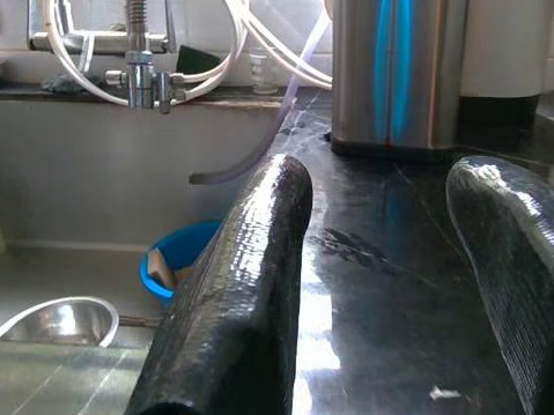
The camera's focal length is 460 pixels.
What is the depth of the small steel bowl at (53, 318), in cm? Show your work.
Real span ≈ 12.0 cm
Endpoints: (14, 316), (118, 323)
Apparent span = √((118 - 14)² + (323 - 316)²) = 104 px
Depth = focal length × real span / apparent span = 460 × 12.0 / 104 = 53.1 cm
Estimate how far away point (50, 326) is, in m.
0.523
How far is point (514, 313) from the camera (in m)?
0.072
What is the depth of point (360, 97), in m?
0.381
